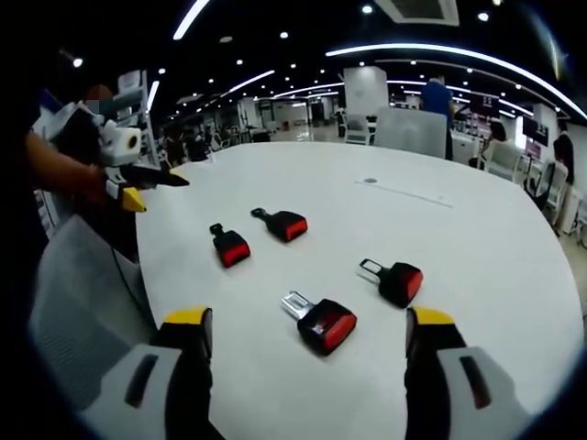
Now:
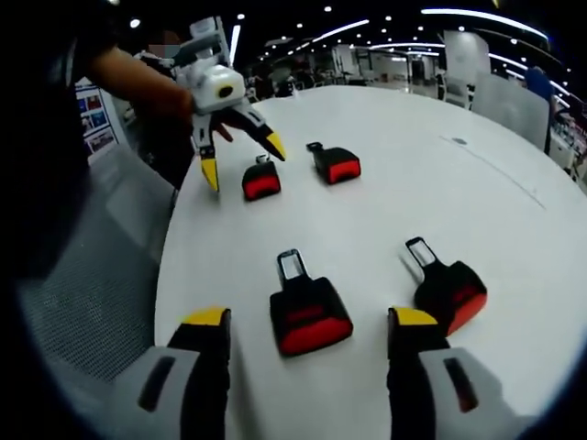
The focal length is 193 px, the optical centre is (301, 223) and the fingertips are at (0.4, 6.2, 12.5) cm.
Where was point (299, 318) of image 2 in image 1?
[325, 324]
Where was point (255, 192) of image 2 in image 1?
[232, 259]
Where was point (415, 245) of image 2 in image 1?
[365, 264]
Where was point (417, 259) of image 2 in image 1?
[371, 271]
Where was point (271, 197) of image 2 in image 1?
[243, 261]
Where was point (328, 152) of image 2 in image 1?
[276, 216]
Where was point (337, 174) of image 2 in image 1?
[291, 233]
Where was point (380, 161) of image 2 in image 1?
[315, 215]
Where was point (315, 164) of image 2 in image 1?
[269, 228]
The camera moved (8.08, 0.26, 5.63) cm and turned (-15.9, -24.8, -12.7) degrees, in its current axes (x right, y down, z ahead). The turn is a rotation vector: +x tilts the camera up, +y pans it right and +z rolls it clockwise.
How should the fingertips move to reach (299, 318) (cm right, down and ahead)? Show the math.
Match in image 1: (325, 324)
Lens distortion: small
Corrected for the turn = (325, 324) rotated by (15.9, 24.8, 12.7) degrees = (393, 283)
Parallax in x = 393 - 299 = 94 px
Pixels from centre = 393 - 301 = 92 px
Depth = (focal length * move right - pixels from centre * move ahead) / parallax = (193 * 8.08 - 92 * 5.63) / 94 = (1559.44 - 517.96) / 94 = 1041.48 / 94 = 11.1 cm
Right of the camera ~ -0.1 cm
Down from the camera ~ 5.9 cm
Offset = (right, down, depth) - fingertips = (-0.1, 5.9, 11.1) - (0.4, 6.2, 12.5) = (-0.5, -0.3, -1.4) cm
Would the fingertips close on that exact spot? yes
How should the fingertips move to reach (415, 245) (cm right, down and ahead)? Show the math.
Match in image 1: (365, 264)
Lens distortion: too large to triangulate
Depth by eye ~ 14.7 cm
Right of the camera ~ 9.9 cm
Down from the camera ~ 1.9 cm
Offset = (right, down, depth) - fingertips = (9.9, 1.9, 14.7) - (0.4, 6.2, 12.5) = (9.5, -4.3, 2.2) cm
Would the fingertips close on that exact spot? no
